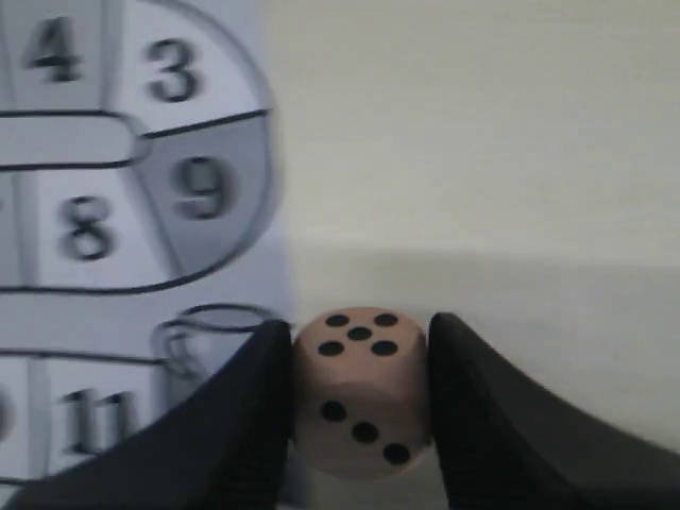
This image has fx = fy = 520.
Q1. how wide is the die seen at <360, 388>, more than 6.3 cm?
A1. nope

